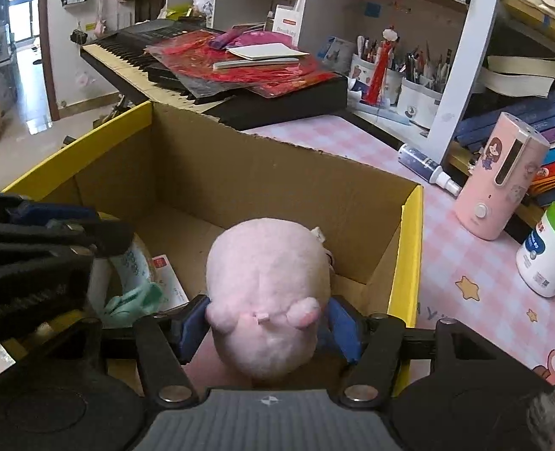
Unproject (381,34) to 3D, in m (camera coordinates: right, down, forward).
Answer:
(0.290, -0.524, 0.723)

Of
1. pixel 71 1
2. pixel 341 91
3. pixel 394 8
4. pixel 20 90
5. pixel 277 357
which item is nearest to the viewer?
pixel 277 357

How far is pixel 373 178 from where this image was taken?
22.3 centimetres

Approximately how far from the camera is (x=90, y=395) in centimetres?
4.8

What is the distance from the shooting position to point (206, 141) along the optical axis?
25.8 centimetres

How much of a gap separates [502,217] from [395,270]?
0.29 m

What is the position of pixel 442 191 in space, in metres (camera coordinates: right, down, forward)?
(0.261, -0.053, 0.451)

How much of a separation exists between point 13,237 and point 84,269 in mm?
24

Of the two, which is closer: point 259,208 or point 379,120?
point 259,208

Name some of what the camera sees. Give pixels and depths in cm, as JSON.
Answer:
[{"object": "pink checked tablecloth", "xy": [470, 267], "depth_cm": 33.6}]

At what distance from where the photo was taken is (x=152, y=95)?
532 millimetres

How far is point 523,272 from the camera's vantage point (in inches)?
13.06

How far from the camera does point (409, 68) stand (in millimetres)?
615

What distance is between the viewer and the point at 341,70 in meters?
0.75

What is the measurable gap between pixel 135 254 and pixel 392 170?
39.5 cm

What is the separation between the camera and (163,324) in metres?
0.09

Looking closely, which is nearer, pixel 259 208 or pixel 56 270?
pixel 56 270

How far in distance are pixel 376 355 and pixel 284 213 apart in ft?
0.68
